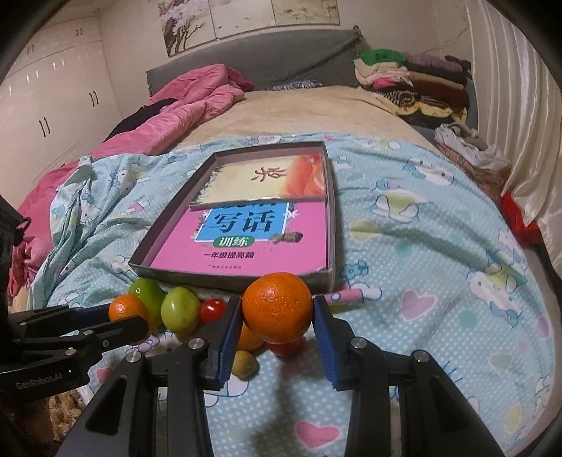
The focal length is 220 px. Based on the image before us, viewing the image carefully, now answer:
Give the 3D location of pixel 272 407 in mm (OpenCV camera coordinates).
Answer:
(-5, 119, 128)

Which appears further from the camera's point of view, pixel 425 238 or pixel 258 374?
pixel 425 238

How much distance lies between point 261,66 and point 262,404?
7.084 feet

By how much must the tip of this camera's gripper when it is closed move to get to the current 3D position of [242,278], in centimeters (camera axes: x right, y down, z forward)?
(-3.1, -1.0, 4.6)

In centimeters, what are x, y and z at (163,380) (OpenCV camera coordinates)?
(-4.4, 5.0, 6.1)

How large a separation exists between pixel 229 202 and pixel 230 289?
0.15 meters

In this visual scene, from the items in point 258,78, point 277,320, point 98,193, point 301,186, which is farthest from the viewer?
point 258,78

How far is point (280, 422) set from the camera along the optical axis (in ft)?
0.39

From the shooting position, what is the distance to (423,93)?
3.174ft

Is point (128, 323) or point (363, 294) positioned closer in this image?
point (128, 323)

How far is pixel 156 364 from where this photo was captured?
0.214ft

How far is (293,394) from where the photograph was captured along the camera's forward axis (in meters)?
0.13

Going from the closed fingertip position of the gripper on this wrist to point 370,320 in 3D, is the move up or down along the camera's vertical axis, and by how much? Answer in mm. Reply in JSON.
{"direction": "down", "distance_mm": 25}

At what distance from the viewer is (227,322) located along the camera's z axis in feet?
0.30

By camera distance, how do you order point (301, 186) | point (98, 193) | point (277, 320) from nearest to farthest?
point (277, 320) < point (301, 186) < point (98, 193)

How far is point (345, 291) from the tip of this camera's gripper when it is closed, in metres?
0.07

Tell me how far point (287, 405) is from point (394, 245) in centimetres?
19.3

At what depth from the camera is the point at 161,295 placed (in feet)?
0.65

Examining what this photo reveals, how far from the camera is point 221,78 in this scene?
1228 millimetres

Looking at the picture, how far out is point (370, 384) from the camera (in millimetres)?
54

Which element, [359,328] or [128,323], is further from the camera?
[359,328]

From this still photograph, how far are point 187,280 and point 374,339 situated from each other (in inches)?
6.95

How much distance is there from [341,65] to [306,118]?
1.42 meters

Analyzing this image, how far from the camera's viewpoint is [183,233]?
10.91 inches

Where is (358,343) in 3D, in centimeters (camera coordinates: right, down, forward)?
(3.1, 3.9, 7.6)

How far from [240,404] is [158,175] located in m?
0.49

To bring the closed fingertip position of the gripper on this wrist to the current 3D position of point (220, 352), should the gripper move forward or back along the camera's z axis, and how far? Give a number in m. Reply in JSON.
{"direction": "back", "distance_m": 0.056}
